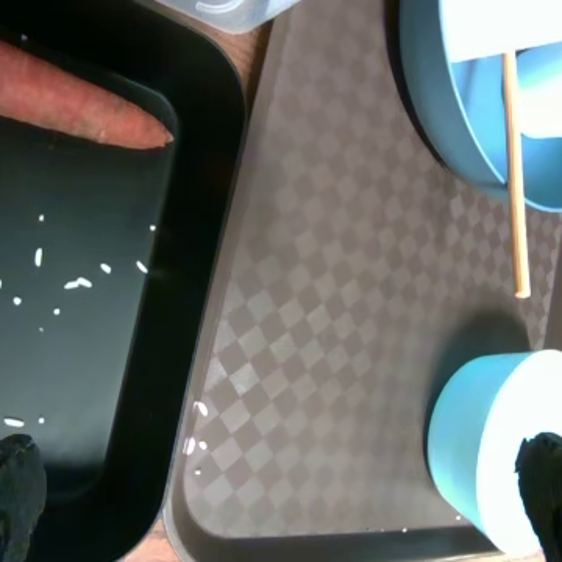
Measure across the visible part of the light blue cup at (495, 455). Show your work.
True span ≈ 10.4 cm
Opposite edges: (466, 517), (547, 350)
Apparent span = √((547 - 466)² + (517 - 350)²) = 186 px
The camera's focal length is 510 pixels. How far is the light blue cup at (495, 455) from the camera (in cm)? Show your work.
Depth = focal length · true span / apparent span = 510 · 10.4 / 186 = 28.5 cm
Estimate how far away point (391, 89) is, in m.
0.278
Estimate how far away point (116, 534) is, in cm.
17.1
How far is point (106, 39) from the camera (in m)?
0.179
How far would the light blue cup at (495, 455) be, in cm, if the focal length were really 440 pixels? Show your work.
Depth = focal length · true span / apparent span = 440 · 10.4 / 186 = 24.6 cm
